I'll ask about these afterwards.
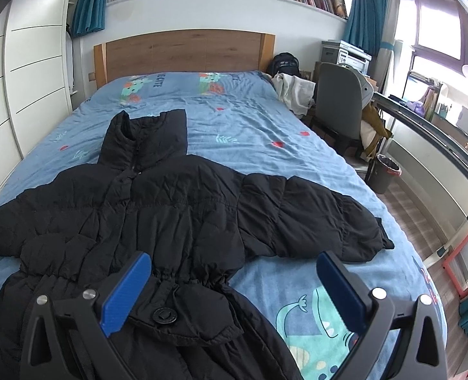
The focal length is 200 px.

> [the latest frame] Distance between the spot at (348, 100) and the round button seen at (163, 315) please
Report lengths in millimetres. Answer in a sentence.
The spot at (348, 100) and the round button seen at (163, 315) sit about 1315 mm from each other.
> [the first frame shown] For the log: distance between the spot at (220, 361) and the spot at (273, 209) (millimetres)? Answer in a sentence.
Measured in 3D, the distance from the spot at (220, 361) to the spot at (273, 209) is 268 mm.
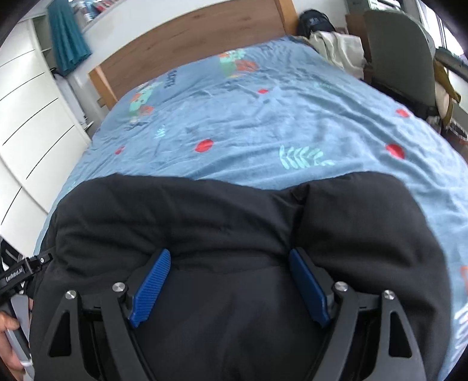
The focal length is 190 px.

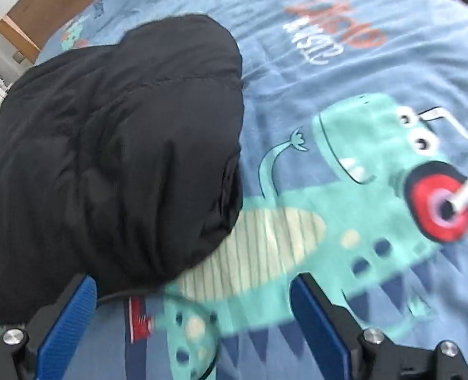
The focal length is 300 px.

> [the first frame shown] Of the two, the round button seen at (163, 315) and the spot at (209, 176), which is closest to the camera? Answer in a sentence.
Of the round button seen at (163, 315) and the spot at (209, 176), the shallower in depth is the round button seen at (163, 315).
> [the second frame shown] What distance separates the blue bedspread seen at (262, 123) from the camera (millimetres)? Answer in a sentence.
From the look of it, the blue bedspread seen at (262, 123) is 370 mm from the camera.
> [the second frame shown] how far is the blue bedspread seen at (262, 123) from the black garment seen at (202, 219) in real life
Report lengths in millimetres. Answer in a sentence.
The estimated distance from the blue bedspread seen at (262, 123) to the black garment seen at (202, 219) is 310 mm.
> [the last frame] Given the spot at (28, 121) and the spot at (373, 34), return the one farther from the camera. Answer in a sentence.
Ranking the spot at (28, 121) and the spot at (373, 34) by depth, the farther comes out as the spot at (373, 34).
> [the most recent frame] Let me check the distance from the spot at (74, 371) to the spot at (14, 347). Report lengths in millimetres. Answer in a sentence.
The estimated distance from the spot at (14, 347) to the spot at (74, 371) is 273 mm.
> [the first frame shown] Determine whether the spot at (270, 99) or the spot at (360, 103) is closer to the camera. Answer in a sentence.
Of the spot at (270, 99) and the spot at (360, 103), the lower depth value goes to the spot at (360, 103).
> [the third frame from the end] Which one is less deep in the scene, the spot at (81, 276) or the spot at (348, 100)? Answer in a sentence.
Of the spot at (81, 276) and the spot at (348, 100), nearest the camera position is the spot at (81, 276).
